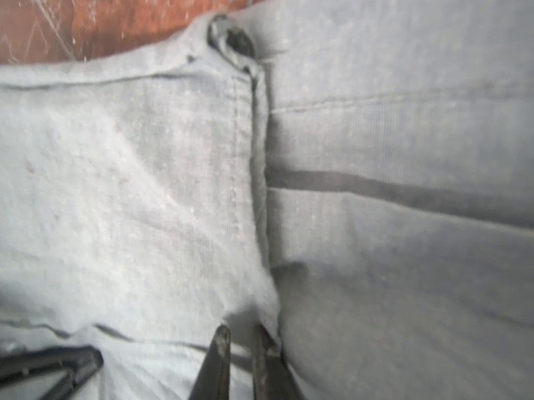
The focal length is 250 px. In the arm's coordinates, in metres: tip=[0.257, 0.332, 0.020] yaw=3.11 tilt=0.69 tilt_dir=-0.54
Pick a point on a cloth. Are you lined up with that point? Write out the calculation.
Cloth: at (437, 147)
Spot straight below the gripper: (236, 336)
Offset right in the image ≈ 0.054 m
Offset up in the image ≈ 0.065 m
Image right, in the arm's axes = (cos(yaw), sin(yaw)) = (cos(3.11), sin(3.11)) = (-1.000, 0.032)
Image up, in the arm's axes = (-sin(yaw), cos(yaw)) = (-0.032, -1.000)
Move = offset right * image right + offset up * image up = 0.054 * (-1.000, 0.032) + 0.065 * (-0.032, -1.000) = (-0.056, -0.063) m
Target = tip + move = (0.257, 0.332) + (-0.056, -0.063) = (0.201, 0.269) m
Length of the move = sqrt((-0.056)^2 + (-0.063)^2) = 0.084 m
Lined up (within 0.02 m)? 0.084 >= 0.02, so no
